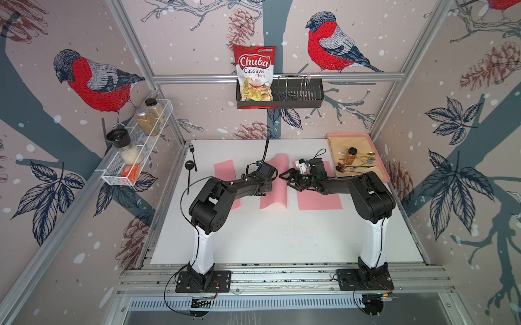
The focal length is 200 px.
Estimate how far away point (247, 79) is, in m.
0.852
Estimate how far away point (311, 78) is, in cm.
91.6
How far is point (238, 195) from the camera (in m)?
0.564
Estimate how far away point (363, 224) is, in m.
0.599
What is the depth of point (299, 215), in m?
0.922
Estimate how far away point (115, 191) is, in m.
0.742
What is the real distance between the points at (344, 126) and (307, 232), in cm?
69.6
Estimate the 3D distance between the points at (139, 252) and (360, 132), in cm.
135.1
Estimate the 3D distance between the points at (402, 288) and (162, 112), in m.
1.177
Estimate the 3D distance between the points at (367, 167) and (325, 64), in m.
0.588
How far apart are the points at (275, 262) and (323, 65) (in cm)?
91.3
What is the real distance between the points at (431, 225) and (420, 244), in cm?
11.7
